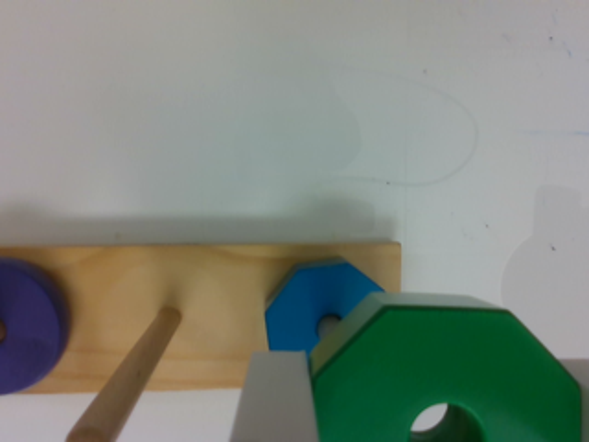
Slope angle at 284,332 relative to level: 4 degrees
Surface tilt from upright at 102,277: 90 degrees
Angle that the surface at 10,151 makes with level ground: 0 degrees
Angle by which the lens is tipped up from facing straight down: 5 degrees
